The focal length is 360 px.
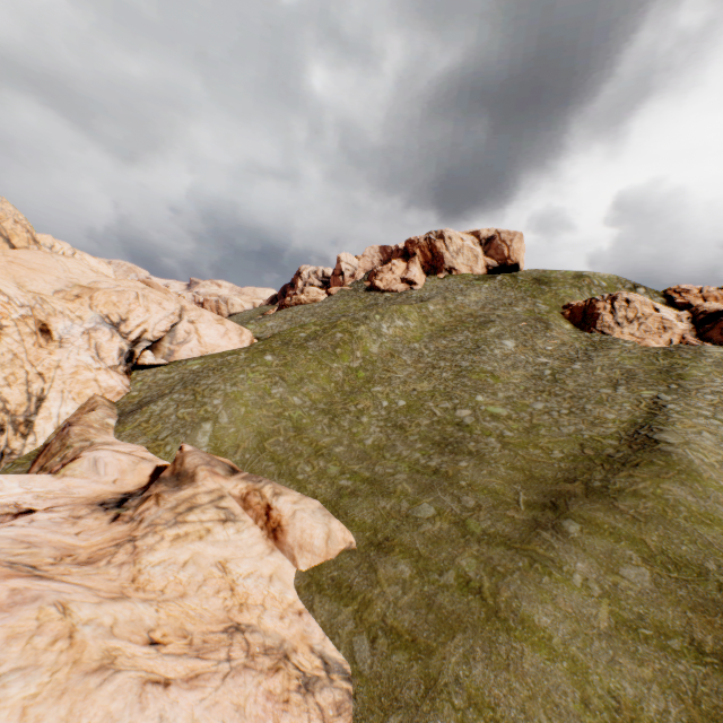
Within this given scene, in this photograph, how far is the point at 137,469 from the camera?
69.1ft

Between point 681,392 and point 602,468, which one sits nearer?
point 602,468

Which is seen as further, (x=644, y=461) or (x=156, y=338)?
(x=156, y=338)

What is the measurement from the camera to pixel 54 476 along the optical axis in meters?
18.8

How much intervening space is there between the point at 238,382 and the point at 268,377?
2770 mm

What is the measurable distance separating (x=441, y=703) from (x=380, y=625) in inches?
117

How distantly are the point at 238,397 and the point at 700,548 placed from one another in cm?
2879

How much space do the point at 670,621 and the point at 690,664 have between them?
1.40m

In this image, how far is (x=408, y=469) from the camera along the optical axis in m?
23.1

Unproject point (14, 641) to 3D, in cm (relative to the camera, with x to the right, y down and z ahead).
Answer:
(-675, 544, 703)

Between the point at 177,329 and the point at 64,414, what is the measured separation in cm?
1508

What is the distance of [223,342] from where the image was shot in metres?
44.3

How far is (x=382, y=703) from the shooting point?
398 inches

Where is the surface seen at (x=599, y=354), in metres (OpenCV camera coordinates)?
(26.33, -0.81, 40.03)

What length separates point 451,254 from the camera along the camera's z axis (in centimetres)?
7938

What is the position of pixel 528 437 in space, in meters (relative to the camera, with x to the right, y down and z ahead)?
(11.68, 5.35, 25.34)

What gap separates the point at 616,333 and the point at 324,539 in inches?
1854

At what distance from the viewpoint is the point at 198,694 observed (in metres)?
7.52

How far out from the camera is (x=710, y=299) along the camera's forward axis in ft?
189

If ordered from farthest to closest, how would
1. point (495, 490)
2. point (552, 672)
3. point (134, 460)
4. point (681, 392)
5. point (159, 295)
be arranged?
point (159, 295) > point (681, 392) > point (134, 460) > point (495, 490) > point (552, 672)

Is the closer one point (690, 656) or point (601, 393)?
point (690, 656)

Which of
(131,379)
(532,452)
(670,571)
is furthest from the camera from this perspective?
(131,379)

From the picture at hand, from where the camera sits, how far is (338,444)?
26.8 metres
